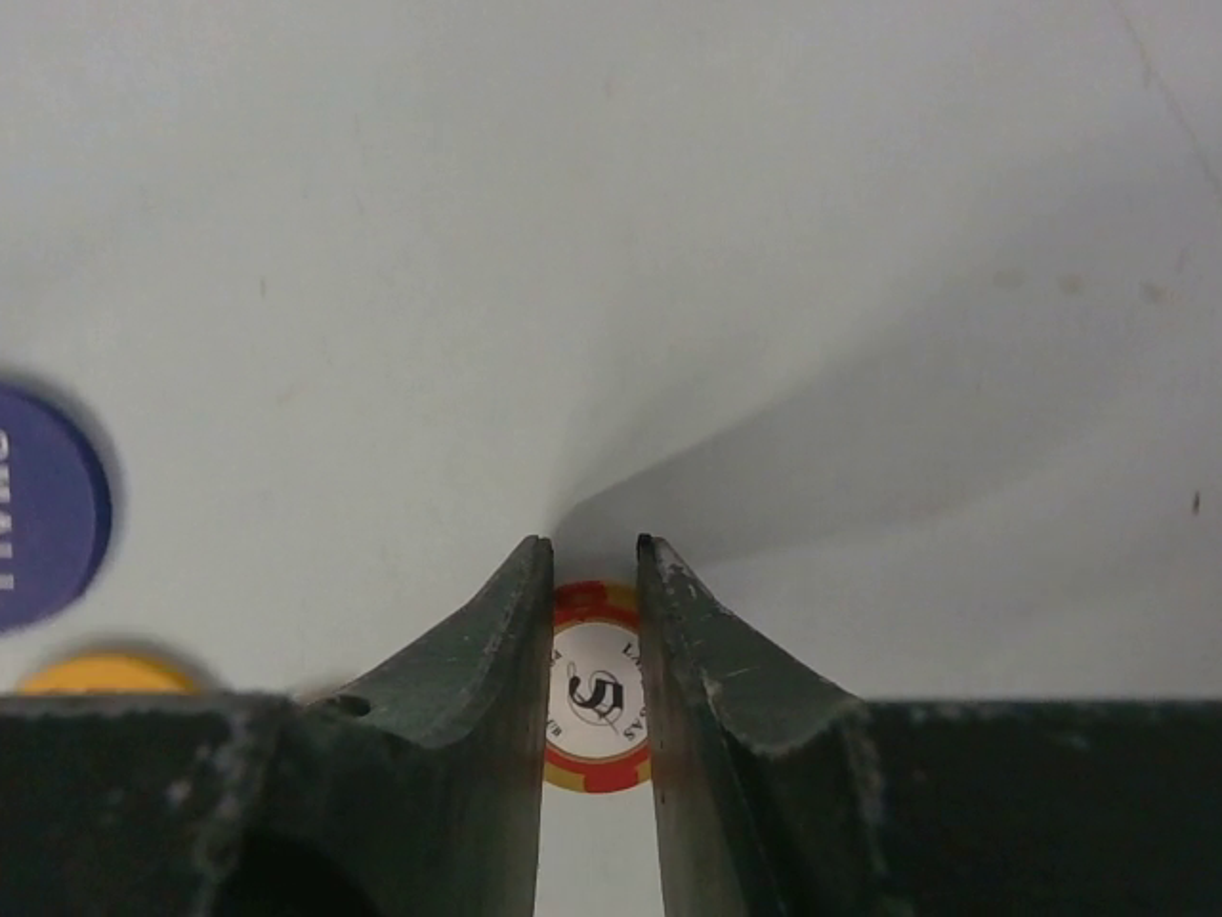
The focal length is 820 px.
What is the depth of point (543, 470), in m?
0.150
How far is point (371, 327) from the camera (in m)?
0.149
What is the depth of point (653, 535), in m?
0.145
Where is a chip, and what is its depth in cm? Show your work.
Position in the image: (598, 755)
Edge pixels: (597, 581), (597, 791)
Apparent size = 791 - 581 = 210 px
Physical size ≈ 3.8 cm
Distance = focal length · physical size / apparent size = 820 · 3.8 / 210 = 14.8 cm
